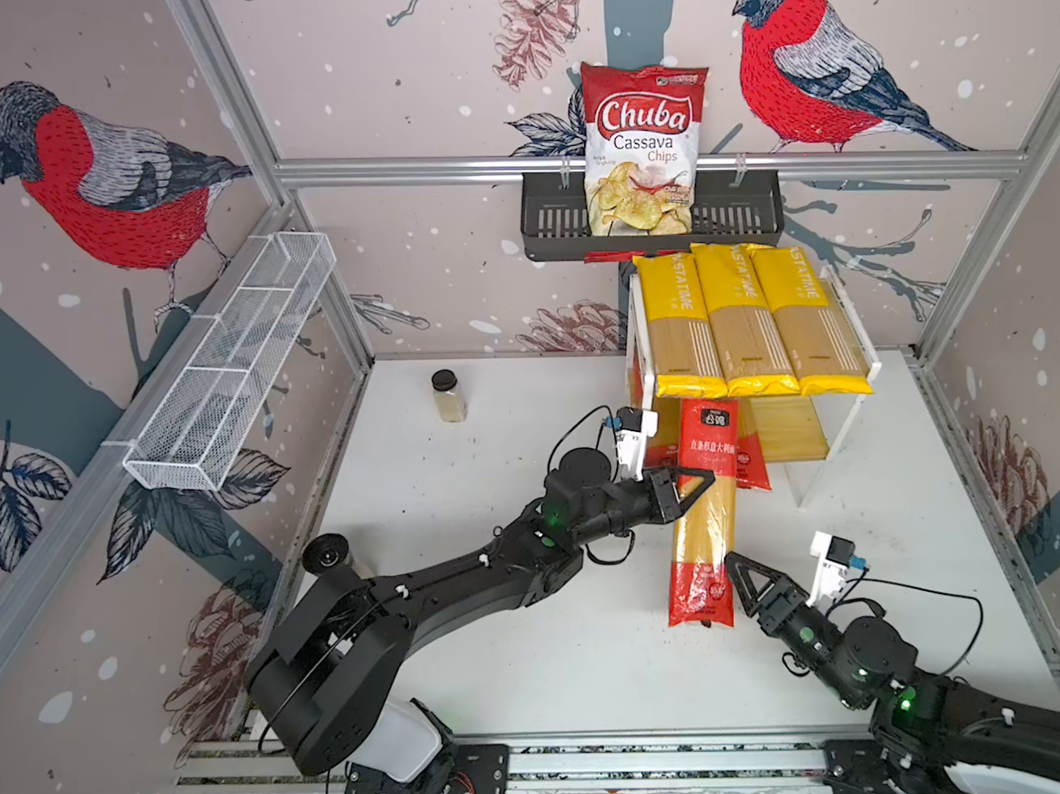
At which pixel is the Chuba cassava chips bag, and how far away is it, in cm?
(632, 193), 89.0 cm
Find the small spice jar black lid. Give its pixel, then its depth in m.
(452, 404), 1.089 m
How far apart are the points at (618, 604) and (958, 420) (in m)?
0.787
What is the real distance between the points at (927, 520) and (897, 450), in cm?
14.3
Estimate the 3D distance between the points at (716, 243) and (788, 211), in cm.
23.8
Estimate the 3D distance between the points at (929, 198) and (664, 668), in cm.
89.5
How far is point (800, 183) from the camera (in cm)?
100.7
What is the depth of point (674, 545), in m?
0.736
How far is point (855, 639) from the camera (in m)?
0.597
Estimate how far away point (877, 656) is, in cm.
58.5
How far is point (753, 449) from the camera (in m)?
0.873
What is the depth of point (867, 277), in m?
1.151
